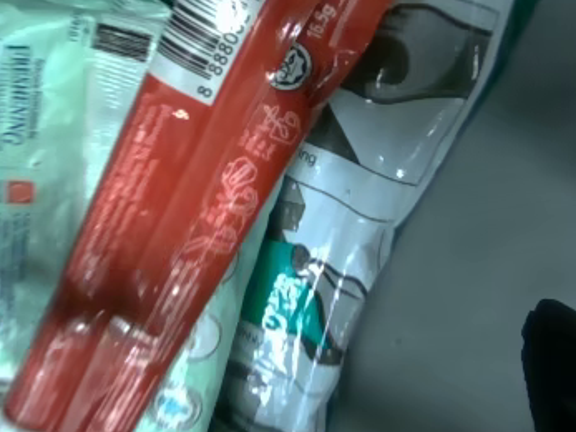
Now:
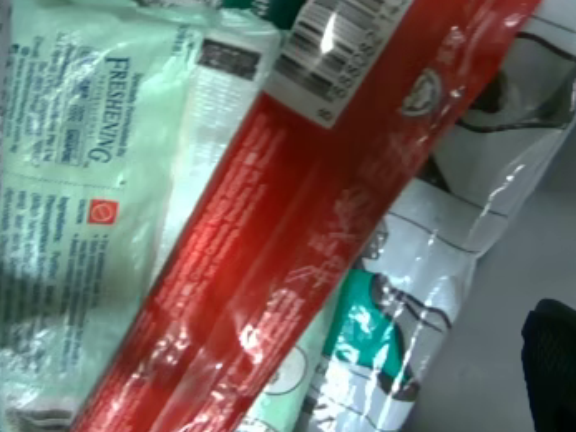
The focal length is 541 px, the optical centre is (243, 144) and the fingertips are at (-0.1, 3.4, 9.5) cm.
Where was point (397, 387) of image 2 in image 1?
[320, 353]
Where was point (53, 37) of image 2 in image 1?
out of view
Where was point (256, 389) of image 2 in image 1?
[167, 353]
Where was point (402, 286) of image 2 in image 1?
[320, 256]
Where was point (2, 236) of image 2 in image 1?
out of view
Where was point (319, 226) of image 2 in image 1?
[209, 198]
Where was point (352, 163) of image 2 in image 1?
[234, 137]
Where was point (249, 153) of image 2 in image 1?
[138, 131]
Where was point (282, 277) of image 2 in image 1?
[180, 248]
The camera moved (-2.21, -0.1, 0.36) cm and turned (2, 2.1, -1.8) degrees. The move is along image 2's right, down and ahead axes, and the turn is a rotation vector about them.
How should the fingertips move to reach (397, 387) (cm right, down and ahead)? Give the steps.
In image 1: (320, 353)
Lens distortion: small
With the camera's turn undone = (320, 353) rotated by (-2, -2.1, 1.8) degrees = (294, 376)
Disparity in x = 294 - 397 = -103 px
Pixels from centre = 294 - 243 = 51 px
Depth = (focal length * move right - pixels from centre * move ahead) / disparity = (541 * (-2.21) - 51 * 0.36) / (-103) = (-1195.61 - 18.36) / (-103) = -1213.97 / (-103) = 11.8 cm
Right of the camera = (x - centre x) * depth / focal length = (397 - 243) * 11.8 / 541 = 3.4 cm
Down from the camera = (y - centre y) * depth / focal length = (387 - 144) * 11.8 / 541 = 5.3 cm
Offset = (right, down, depth) - fingertips = (3.4, 5.3, 11.8) - (-0.1, 3.4, 9.5) = (3.5, 1.9, 2.3) cm
Would the fingertips close on that exact spot? no
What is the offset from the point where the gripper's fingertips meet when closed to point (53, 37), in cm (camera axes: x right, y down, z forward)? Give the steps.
In image 1: out of view, so can't triangulate
Depth: about 9.3 cm
Right of the camera = (x - centre x) * depth / focal length = (53 - 243) * 9.3 / 541 = -3.3 cm
Down from the camera = (y - centre y) * depth / focal length = (37 - 144) * 9.3 / 541 = -1.8 cm
Offset = (right, down, depth) - fingertips = (-3.3, -1.8, 9.3) - (-0.1, 3.4, 9.5) = (-3.2, -5.2, -0.2) cm
Would the fingertips close on that exact spot? no
